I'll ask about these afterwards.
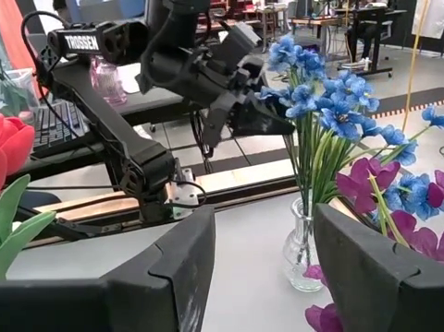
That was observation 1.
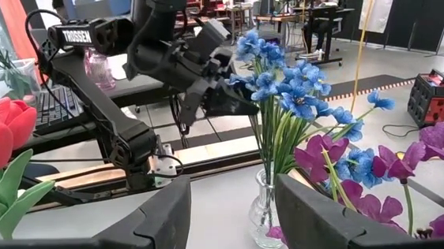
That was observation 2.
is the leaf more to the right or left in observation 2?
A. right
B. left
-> B.
